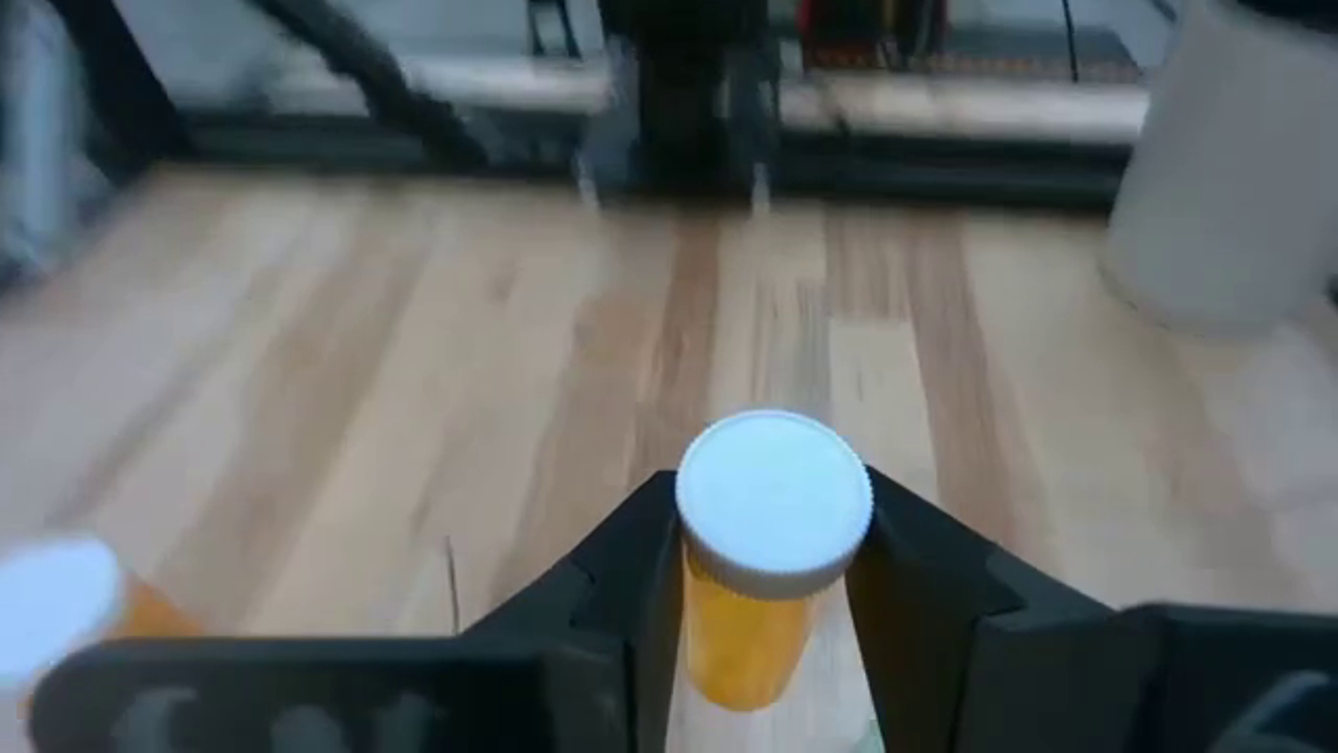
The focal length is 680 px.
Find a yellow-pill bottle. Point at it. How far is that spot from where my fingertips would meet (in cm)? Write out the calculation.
Where the fingertips would meet: at (739, 496), depth ≈ 10.9 cm
Yellow-pill bottle: at (774, 477), depth ≈ 9.3 cm
Ahead = object depth - fingertip depth = 9.3 - 10.9 = -1.6 cm
Right of the fingertips ≈ 0.3 cm
Down from the fingertips ≈ -0.5 cm
Total distance = √(ahead² + right² + down²) = √((-1.6)² + 0.3² + (-0.5)²) = 1.7 cm
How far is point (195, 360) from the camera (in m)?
0.339
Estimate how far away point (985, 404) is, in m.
0.331
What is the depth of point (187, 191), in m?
0.445
